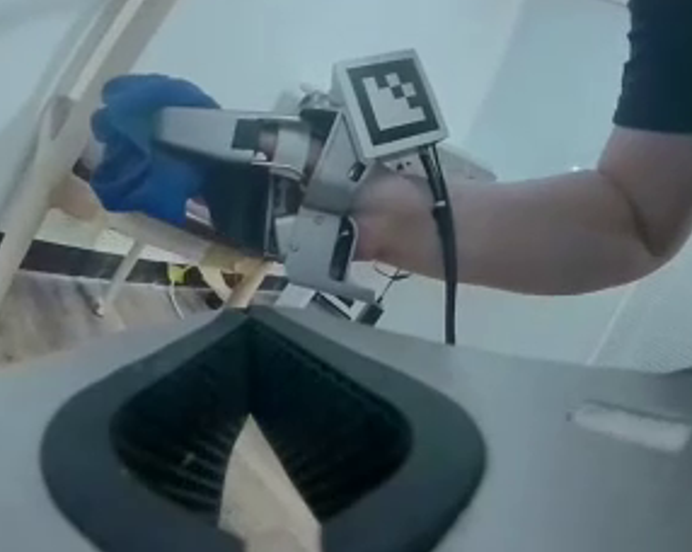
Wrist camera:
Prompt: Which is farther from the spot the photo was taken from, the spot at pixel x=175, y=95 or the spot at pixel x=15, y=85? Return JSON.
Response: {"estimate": "spot at pixel x=15, y=85"}

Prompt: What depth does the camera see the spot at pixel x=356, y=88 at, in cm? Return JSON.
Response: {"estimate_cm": 20.1}

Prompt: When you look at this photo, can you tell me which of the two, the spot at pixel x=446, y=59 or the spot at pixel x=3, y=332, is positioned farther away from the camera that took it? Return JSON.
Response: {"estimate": "spot at pixel x=446, y=59"}

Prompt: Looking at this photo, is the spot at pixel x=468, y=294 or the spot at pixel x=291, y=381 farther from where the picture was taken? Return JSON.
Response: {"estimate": "spot at pixel x=468, y=294"}

